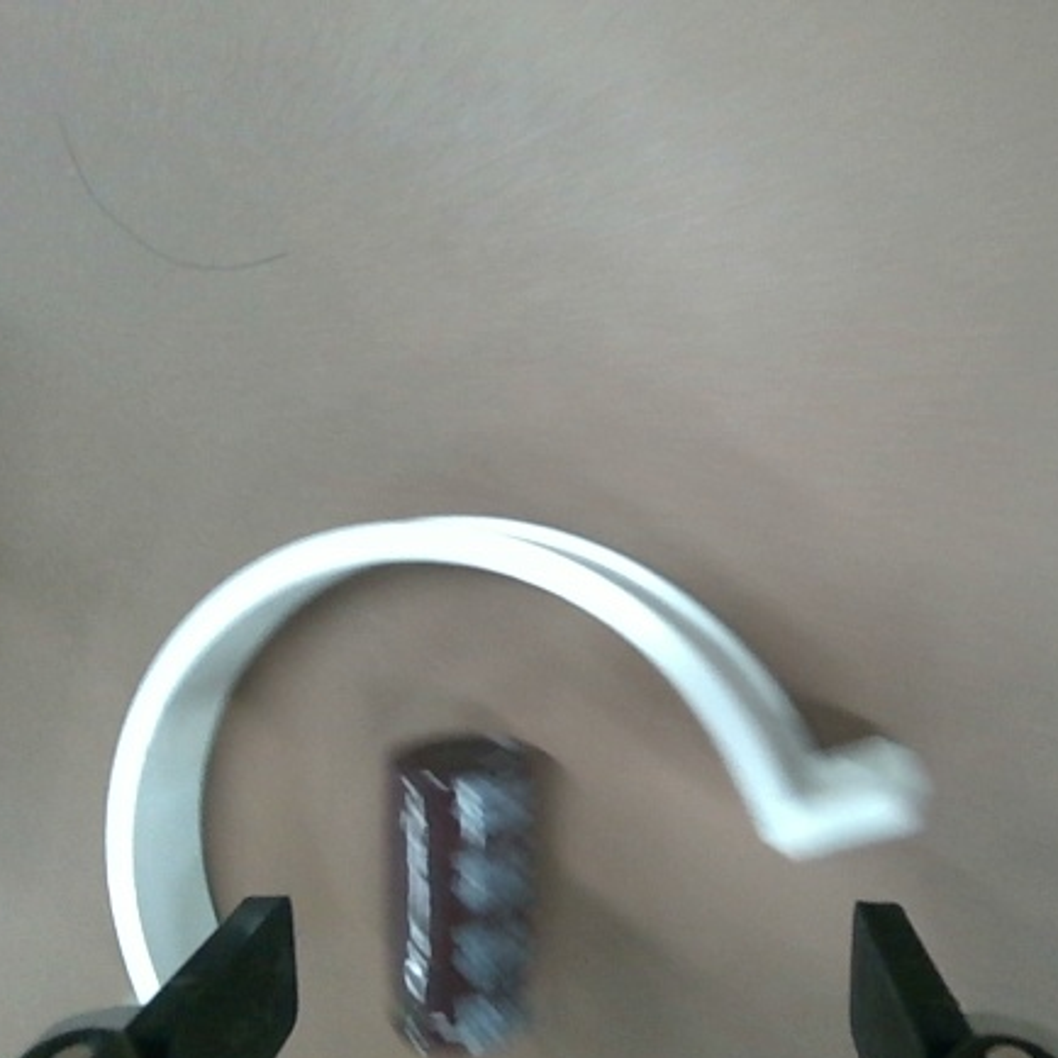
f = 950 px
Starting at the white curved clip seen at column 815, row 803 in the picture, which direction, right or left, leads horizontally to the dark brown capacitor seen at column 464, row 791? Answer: left
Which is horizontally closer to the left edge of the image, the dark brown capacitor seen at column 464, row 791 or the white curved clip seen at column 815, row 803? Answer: the dark brown capacitor
